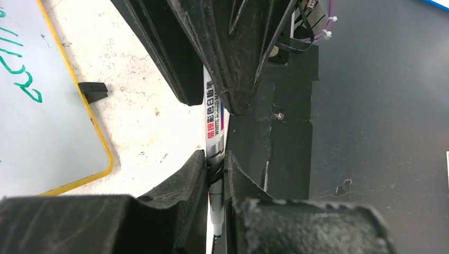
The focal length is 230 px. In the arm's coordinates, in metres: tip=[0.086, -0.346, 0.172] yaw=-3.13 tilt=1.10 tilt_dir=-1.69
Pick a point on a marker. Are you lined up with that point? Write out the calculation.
Marker: pixel (214, 109)
Where the gripper would land if it went straight down: (215, 155)
Error right in the picture ≈ -0.009 m
Error up in the picture ≈ 0.020 m
Picture right, in the arm's axes = (cos(yaw), sin(yaw)) = (cos(-3.13), sin(-3.13)) = (-1.000, -0.012)
Picture up, in the arm's axes = (-sin(yaw), cos(yaw)) = (0.012, -1.000)
Move = error right × picture right + error up × picture up = -0.009 × (-1.000, -0.012) + 0.020 × (0.012, -1.000) = (0.009, -0.020) m
Goal = tip + move = (0.086, -0.346) + (0.009, -0.020) = (0.095, -0.366) m
Length of the move = √(0.009² + (-0.020)²) = 0.022 m
Lined up (within 0.02 m)? 0.022 ≥ 0.02, so no
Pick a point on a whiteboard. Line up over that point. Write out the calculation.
Whiteboard: pixel (55, 153)
Where the gripper would land if it went straight down: (215, 155)
Error right in the picture ≈ -0.129 m
Error up in the picture ≈ 0.005 m
Picture right, in the arm's axes = (cos(yaw), sin(yaw)) = (cos(-3.13), sin(-3.13)) = (-1.000, -0.012)
Picture up, in the arm's axes = (-sin(yaw), cos(yaw)) = (0.012, -1.000)
Move = error right × picture right + error up × picture up = -0.129 × (-1.000, -0.012) + 0.005 × (0.012, -1.000) = (0.129, -0.003) m
Goal = tip + move = (0.086, -0.346) + (0.129, -0.003) = (0.215, -0.349) m
Length of the move = √(0.129² + (-0.003)²) = 0.129 m
Lined up before the move (within 0.02 m)? 0.129 ≥ 0.02, so no
